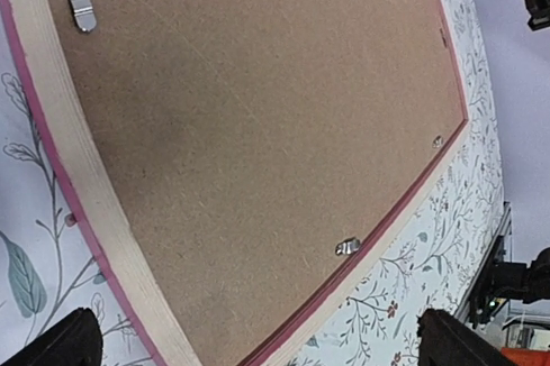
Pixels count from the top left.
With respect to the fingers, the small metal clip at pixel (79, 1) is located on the left.
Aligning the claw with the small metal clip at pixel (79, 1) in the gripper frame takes 69 mm to the left and 80 mm up.
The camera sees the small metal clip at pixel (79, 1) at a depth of 130 mm.
